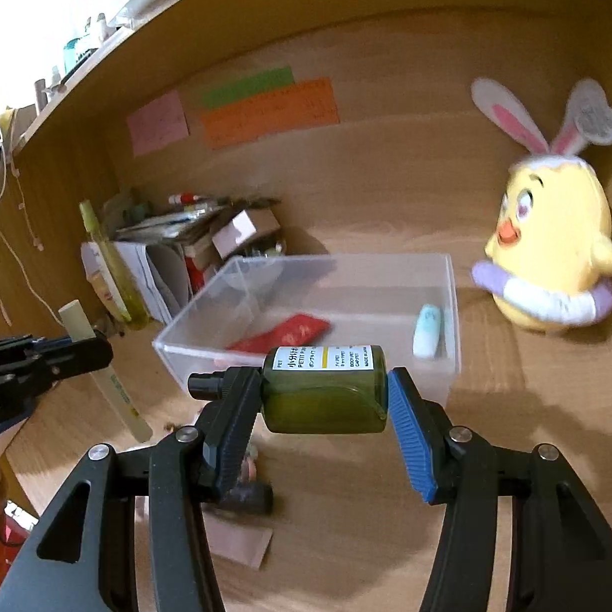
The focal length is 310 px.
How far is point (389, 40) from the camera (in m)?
0.258
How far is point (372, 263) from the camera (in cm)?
32.1
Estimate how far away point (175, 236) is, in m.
0.353
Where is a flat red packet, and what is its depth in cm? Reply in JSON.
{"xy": [289, 335], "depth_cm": 33.7}
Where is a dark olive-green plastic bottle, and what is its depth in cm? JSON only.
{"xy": [326, 392], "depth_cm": 11.8}
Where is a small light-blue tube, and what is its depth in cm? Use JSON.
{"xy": [427, 330], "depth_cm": 29.4}
